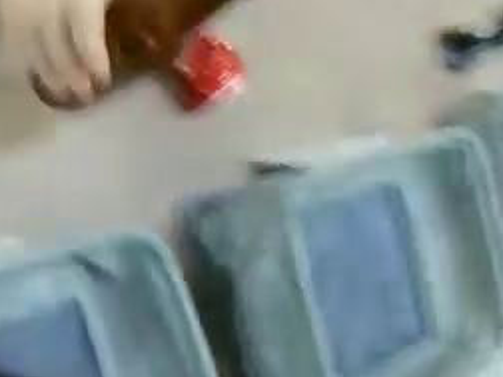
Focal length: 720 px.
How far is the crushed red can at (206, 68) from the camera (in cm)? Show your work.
Real size ≈ 5.0 cm
Edge pixels: (178, 81), (237, 55)
Size in the image = √((237 − 178)² + (81 − 55)²) = 64 px
Distance from the camera = focal length × real size / size in the image = 720 × 5.0 / 64 = 56.2 cm
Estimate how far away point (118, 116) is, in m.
0.535
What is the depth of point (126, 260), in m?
0.469
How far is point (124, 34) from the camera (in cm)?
38.1
